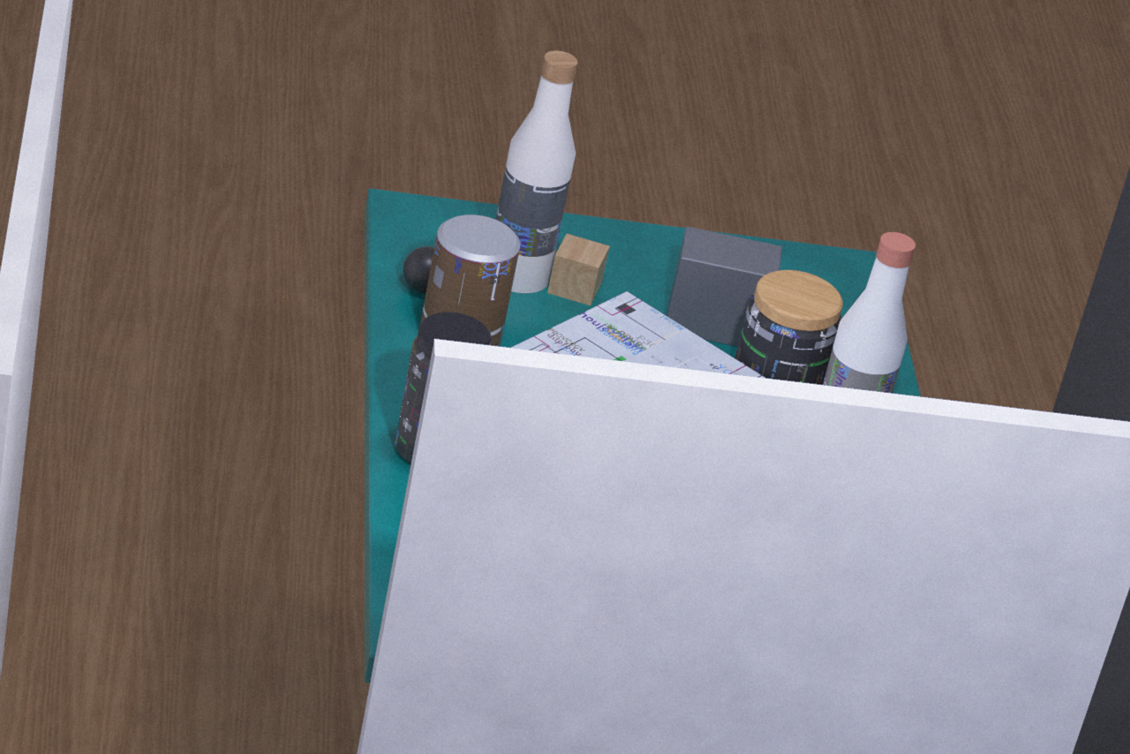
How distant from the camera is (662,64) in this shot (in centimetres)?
523.0

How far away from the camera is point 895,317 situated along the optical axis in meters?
2.818

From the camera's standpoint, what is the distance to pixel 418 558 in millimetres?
2360

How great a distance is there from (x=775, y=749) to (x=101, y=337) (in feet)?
6.686

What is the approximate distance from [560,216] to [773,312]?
0.259 m

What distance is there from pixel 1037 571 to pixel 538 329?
739 millimetres

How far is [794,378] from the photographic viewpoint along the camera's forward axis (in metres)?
2.897

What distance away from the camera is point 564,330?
2897mm

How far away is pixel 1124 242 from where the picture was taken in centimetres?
319.3

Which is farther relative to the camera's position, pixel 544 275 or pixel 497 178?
pixel 497 178

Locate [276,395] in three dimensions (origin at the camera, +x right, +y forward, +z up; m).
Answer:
(-0.374, 4.301, -0.025)

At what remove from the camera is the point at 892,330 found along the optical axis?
9.251 feet

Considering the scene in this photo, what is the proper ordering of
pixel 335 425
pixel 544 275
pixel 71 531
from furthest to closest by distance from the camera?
pixel 335 425, pixel 71 531, pixel 544 275

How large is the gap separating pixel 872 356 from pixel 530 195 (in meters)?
0.371

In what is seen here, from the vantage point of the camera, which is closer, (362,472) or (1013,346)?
(362,472)

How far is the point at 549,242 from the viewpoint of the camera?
303.5 centimetres

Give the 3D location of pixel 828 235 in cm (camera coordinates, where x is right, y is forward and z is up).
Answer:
(38.8, 488.7, 20.9)
